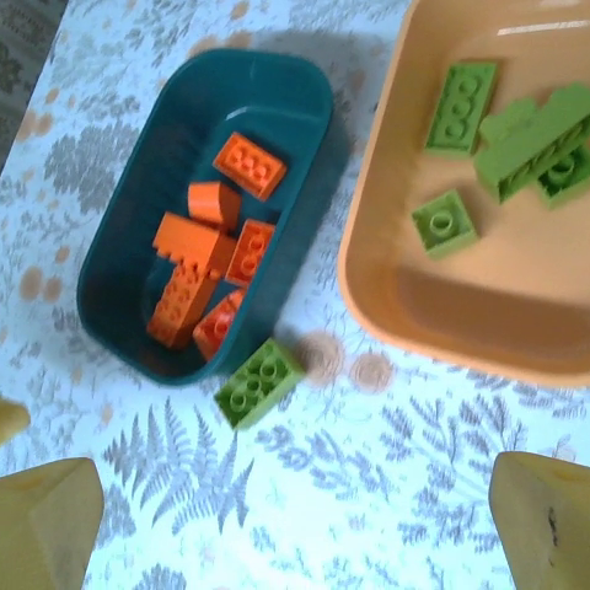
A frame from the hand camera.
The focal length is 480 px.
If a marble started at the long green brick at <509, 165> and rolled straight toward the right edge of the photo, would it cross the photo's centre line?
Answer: no
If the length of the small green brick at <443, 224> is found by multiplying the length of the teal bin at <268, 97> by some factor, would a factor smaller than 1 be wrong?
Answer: no
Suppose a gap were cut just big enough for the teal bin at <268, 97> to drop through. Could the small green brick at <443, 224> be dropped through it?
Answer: yes
